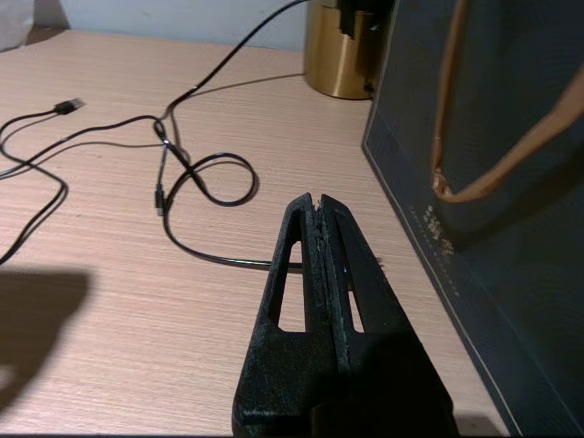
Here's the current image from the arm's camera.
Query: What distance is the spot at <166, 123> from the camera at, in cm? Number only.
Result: 46.6
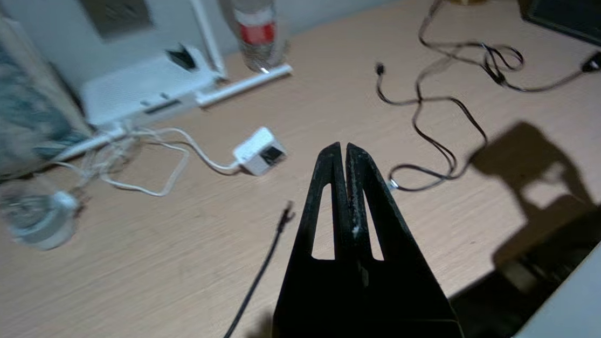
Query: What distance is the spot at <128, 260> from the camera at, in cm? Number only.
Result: 45.2
